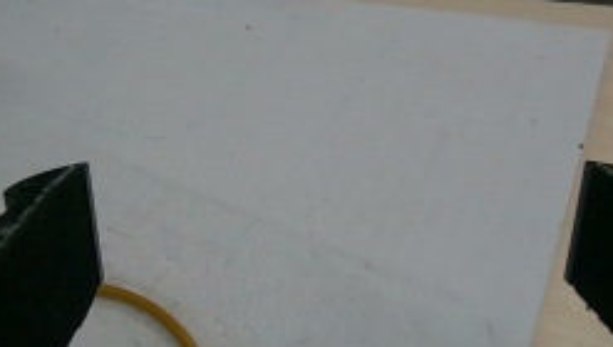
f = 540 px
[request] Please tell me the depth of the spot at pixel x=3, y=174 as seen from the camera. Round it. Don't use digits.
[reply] twelve inches
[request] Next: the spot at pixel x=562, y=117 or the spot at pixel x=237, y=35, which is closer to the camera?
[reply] the spot at pixel x=562, y=117
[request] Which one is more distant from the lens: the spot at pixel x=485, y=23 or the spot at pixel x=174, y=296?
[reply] the spot at pixel x=485, y=23
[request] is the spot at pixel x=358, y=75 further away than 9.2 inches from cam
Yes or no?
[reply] yes
